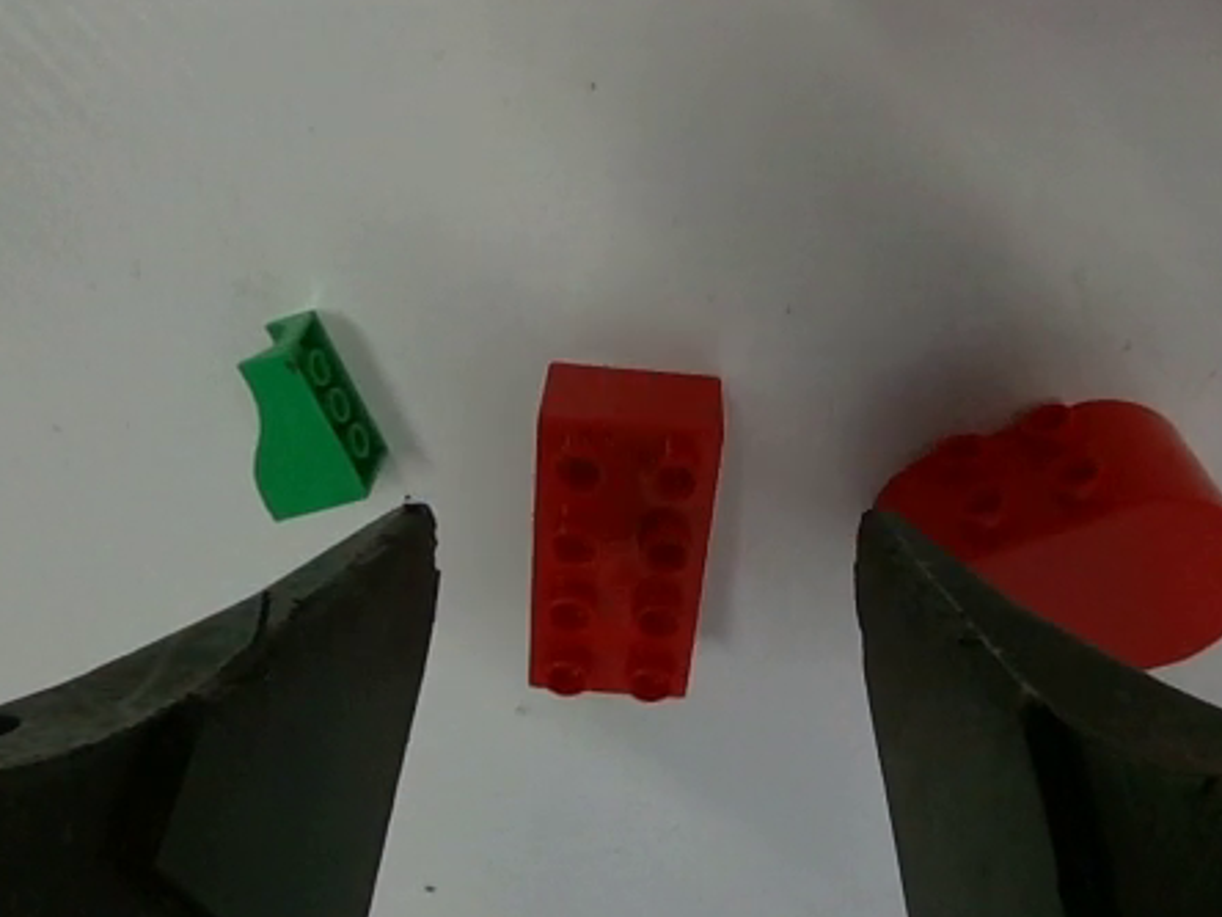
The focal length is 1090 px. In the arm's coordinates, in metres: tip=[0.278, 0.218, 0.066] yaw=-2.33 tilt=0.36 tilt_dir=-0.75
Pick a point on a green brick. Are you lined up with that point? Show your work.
Green brick: pixel (315, 422)
Spot straight below the gripper: (655, 351)
Offset right in the image ≈ -0.058 m
Offset up in the image ≈ -0.006 m
Image right, in the arm's axes = (cos(yaw), sin(yaw)) = (cos(-2.33), sin(-2.33)) = (-0.688, -0.725)
Image up, in the arm's axes = (-sin(yaw), cos(yaw)) = (0.725, -0.688)
Move = offset right × image right + offset up × image up = -0.058 × (-0.688, -0.725) + (-0.006) × (0.725, -0.688) = (0.036, 0.046) m
Goal = tip + move = (0.278, 0.218) + (0.036, 0.046) = (0.314, 0.264) m
Length of the move = √(0.036² + 0.046²) = 0.058 m
Lined up (within 0.02 m)? 0.058 ≥ 0.02, so no
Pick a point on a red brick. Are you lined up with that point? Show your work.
Red brick: pixel (626, 530)
Spot straight below the gripper: (655, 351)
Offset right in the image ≈ -0.004 m
Offset up in the image ≈ -0.026 m
Image right, in the arm's axes = (cos(yaw), sin(yaw)) = (cos(-2.33), sin(-2.33)) = (-0.688, -0.725)
Image up, in the arm's axes = (-sin(yaw), cos(yaw)) = (0.725, -0.688)
Move = offset right × image right + offset up × image up = -0.004 × (-0.688, -0.725) + (-0.026) × (0.725, -0.688) = (-0.016, 0.021) m
Goal = tip + move = (0.278, 0.218) + (-0.016, 0.021) = (0.262, 0.239) m
Length of the move = √((-0.016)² + 0.021²) = 0.026 m
Lined up (within 0.02 m)? 0.026 ≥ 0.02, so no
